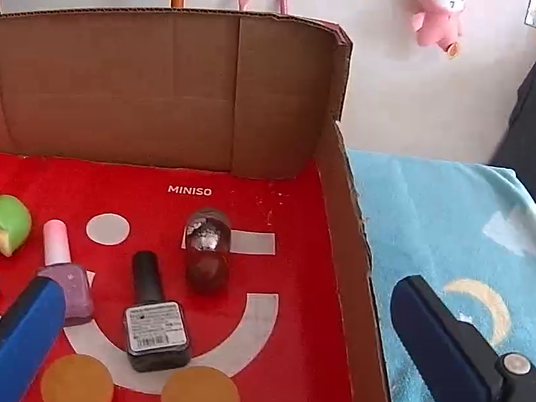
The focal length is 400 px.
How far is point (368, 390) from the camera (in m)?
0.134
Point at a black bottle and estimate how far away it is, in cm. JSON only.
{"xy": [155, 317], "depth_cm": 19.7}
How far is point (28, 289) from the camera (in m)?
0.097
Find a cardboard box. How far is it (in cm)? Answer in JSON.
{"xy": [346, 169], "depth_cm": 21.9}
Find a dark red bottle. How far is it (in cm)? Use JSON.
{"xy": [207, 257], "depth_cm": 23.4}
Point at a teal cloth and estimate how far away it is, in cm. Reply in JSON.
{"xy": [451, 235], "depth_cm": 29.4}
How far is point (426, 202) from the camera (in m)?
0.332
